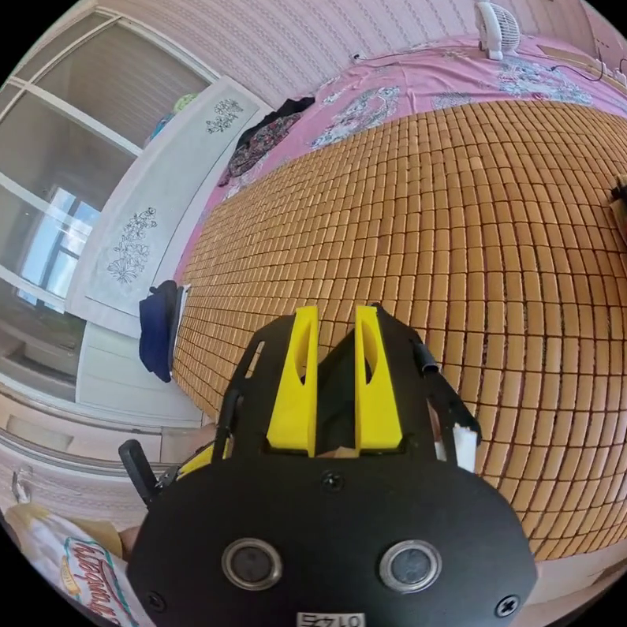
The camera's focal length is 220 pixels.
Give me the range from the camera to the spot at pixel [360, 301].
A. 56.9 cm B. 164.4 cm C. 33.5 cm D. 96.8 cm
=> C
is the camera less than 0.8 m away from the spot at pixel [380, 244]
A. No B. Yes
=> B
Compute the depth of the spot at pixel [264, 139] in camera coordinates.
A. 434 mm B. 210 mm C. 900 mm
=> C
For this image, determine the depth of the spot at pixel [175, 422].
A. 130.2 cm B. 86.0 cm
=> A
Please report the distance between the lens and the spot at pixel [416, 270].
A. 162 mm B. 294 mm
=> B
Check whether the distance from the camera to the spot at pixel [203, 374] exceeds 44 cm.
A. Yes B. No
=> A
